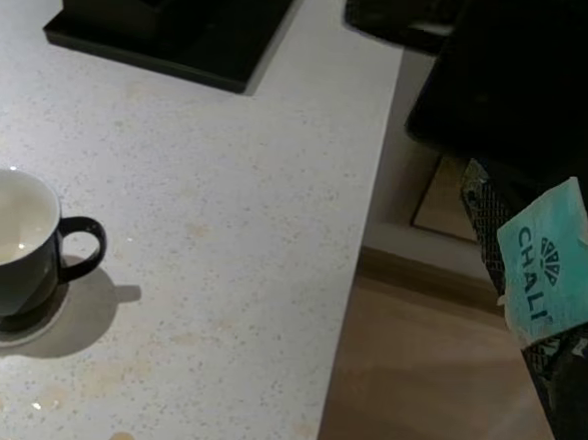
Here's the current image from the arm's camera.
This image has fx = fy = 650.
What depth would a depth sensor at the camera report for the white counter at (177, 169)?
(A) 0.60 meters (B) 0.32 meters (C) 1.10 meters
A
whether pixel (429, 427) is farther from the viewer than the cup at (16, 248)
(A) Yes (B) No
A
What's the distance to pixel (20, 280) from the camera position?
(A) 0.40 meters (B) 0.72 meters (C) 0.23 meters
A
